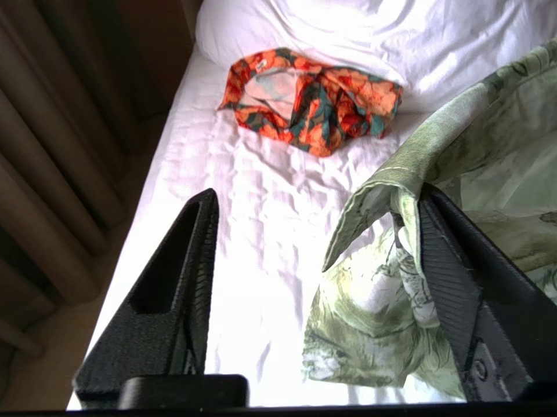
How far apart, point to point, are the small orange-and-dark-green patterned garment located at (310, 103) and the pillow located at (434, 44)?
29.3 centimeters

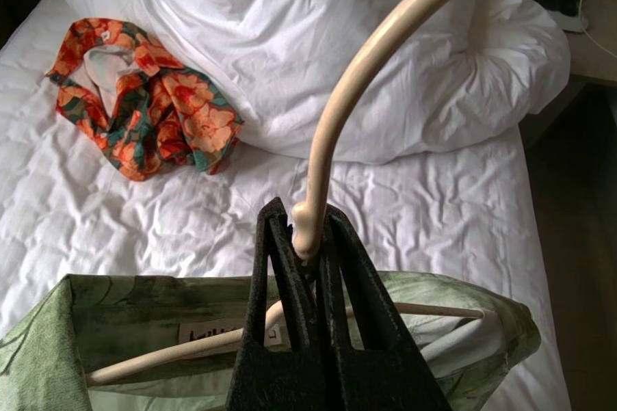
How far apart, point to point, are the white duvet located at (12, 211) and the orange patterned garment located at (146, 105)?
29.4 centimeters

